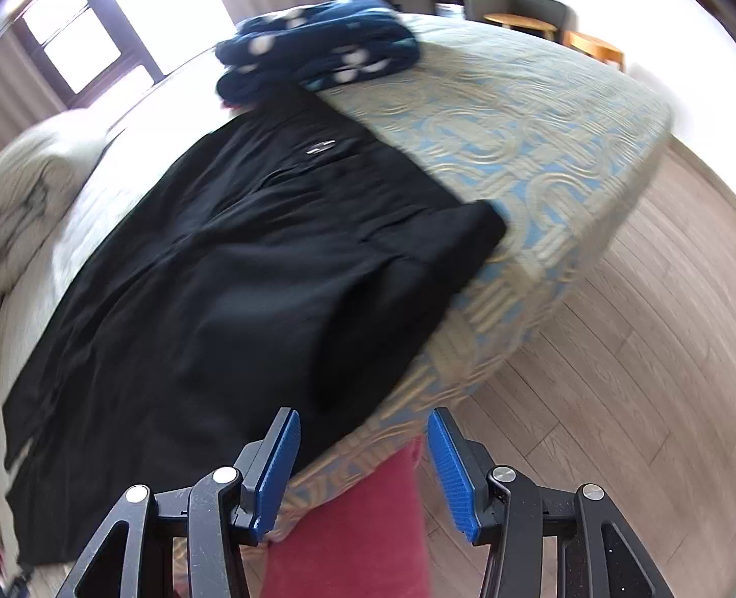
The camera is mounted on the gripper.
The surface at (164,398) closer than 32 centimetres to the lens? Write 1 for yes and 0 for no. 1
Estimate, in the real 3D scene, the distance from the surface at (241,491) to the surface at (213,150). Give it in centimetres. 35.7 centimetres
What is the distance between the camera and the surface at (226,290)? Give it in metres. 0.188 metres
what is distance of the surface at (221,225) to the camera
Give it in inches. 8.7 inches
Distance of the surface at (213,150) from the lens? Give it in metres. 0.302 metres
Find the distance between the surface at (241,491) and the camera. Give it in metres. 0.067 metres
